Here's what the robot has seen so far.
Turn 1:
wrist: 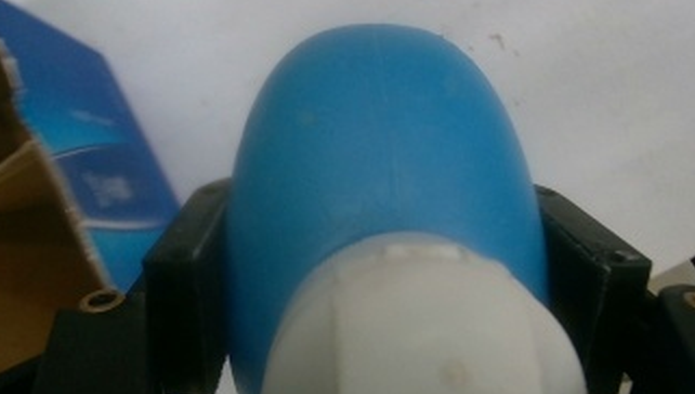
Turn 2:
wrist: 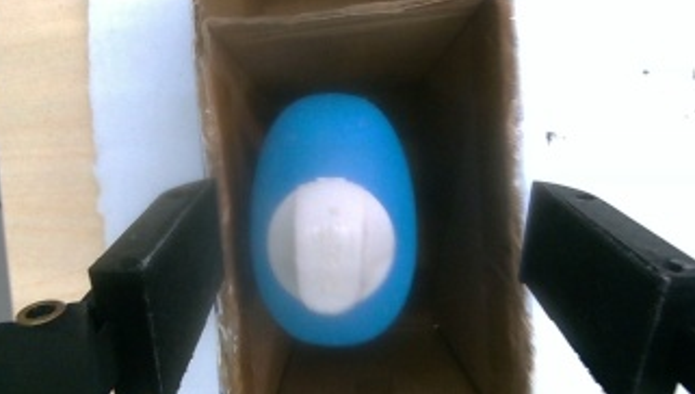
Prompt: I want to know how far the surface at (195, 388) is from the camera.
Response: 31.7 cm.

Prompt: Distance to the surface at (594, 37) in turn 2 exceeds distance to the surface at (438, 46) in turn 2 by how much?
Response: 11.3 cm.

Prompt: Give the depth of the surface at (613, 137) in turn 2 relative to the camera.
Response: 31.5 cm.

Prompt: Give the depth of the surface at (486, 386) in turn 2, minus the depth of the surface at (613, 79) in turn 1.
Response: -21.0 cm.

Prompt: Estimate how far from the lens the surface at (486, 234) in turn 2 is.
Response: 17.8 cm.

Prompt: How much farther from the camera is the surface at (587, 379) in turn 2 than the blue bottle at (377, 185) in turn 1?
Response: 24.1 cm.

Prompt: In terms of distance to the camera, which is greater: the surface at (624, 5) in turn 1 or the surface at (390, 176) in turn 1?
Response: The surface at (624, 5) in turn 1.

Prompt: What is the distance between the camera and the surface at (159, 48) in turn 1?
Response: 38.1 cm.

